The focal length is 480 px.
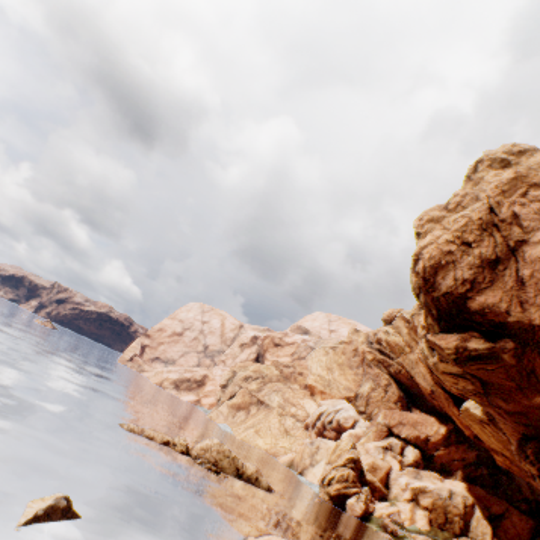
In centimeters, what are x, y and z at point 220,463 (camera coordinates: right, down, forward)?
(-526, 1995, 4720)

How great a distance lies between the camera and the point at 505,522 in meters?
63.5

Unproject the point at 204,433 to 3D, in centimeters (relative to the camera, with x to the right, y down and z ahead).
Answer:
(-1000, 2474, 6939)

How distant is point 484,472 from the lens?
72.3 metres

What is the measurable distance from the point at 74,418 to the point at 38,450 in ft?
42.7

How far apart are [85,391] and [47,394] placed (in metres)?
12.5

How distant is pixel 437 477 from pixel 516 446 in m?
27.3

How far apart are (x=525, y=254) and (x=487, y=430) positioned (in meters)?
28.9

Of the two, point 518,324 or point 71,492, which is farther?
point 518,324

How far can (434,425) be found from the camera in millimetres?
73318

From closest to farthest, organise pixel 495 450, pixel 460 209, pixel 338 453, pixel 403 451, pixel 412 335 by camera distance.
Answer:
pixel 460 209, pixel 495 450, pixel 338 453, pixel 403 451, pixel 412 335

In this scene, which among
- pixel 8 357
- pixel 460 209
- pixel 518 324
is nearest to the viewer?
pixel 518 324

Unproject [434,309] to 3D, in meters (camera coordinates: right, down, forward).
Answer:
(13.27, 3.70, 43.04)

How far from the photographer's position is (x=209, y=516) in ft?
100

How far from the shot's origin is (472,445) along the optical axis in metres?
75.5

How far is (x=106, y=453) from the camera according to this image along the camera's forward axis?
33.6m

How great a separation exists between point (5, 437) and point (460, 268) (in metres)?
34.6

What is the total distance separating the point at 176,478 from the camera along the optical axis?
3592cm

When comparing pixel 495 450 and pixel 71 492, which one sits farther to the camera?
pixel 495 450

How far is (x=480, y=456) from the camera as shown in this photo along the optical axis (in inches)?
2963

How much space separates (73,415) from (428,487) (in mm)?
45947

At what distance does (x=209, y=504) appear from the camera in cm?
3326
